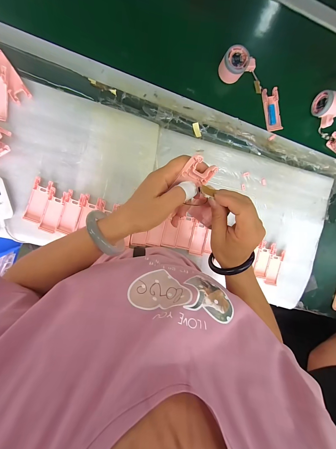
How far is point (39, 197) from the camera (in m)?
0.471
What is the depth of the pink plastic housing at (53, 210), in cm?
48.2
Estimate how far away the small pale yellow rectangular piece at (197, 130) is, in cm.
51.4
